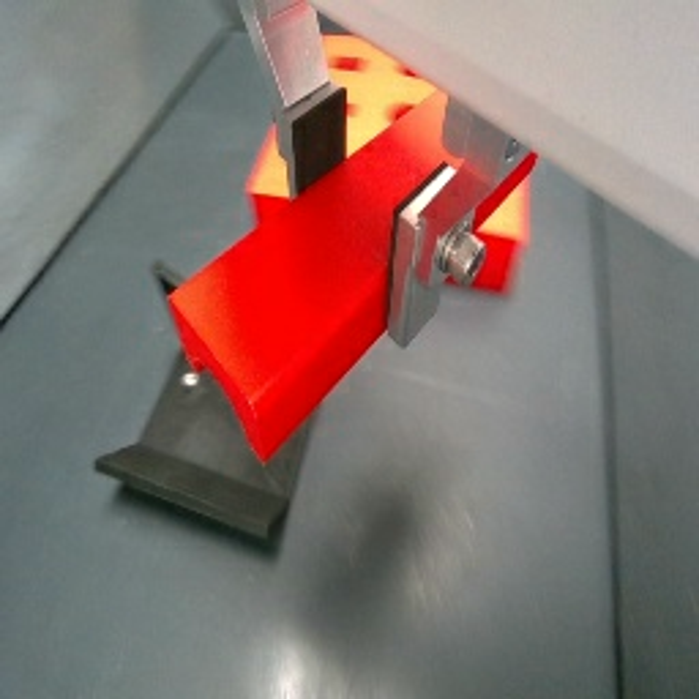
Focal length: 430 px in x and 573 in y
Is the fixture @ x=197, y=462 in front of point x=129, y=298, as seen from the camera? Yes
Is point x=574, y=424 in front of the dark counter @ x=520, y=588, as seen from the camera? No
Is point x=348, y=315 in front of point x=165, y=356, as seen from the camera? Yes
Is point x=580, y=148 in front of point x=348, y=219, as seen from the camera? Yes
